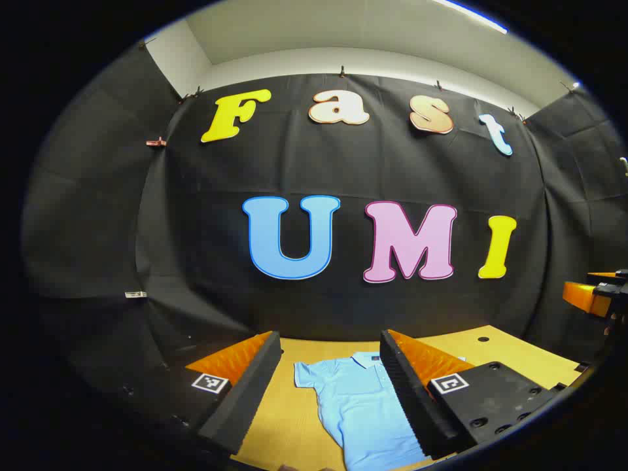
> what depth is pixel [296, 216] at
Close to 26.9in.
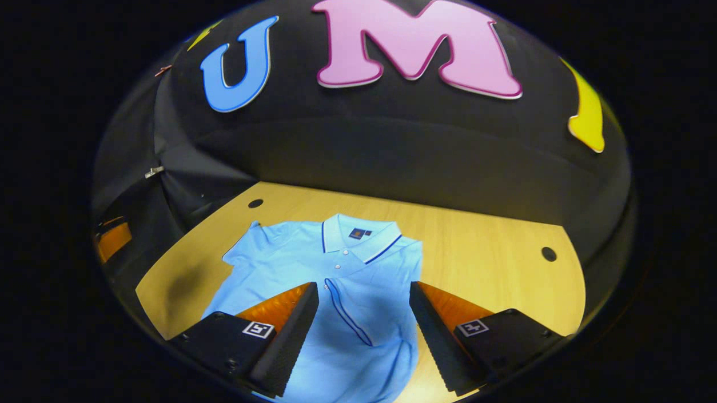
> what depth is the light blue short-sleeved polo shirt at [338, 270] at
Close to 12.1in.
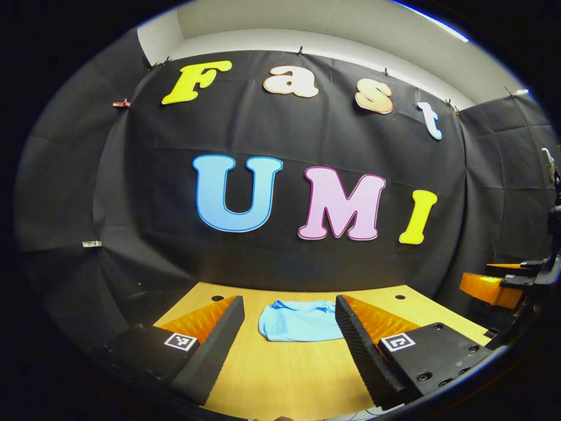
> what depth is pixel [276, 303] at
Close to 24.5in.
